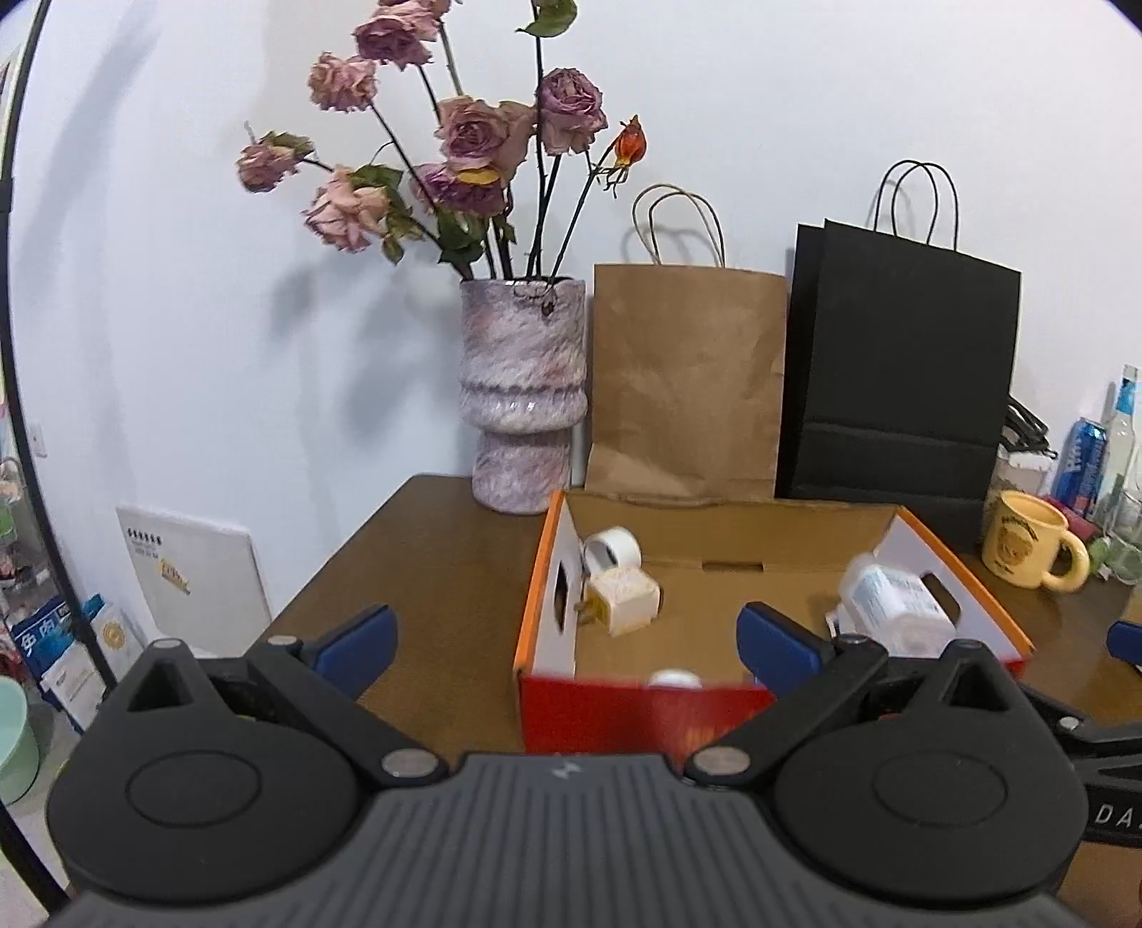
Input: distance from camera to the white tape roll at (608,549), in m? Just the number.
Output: 0.432
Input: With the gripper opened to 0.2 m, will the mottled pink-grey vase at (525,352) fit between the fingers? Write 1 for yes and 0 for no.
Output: 1
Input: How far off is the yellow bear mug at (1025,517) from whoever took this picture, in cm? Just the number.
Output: 40.6
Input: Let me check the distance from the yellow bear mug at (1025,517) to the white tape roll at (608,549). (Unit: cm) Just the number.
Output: 45.0
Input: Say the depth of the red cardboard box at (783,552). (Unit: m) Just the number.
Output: 0.462
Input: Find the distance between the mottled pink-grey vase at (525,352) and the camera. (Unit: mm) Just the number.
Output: 485
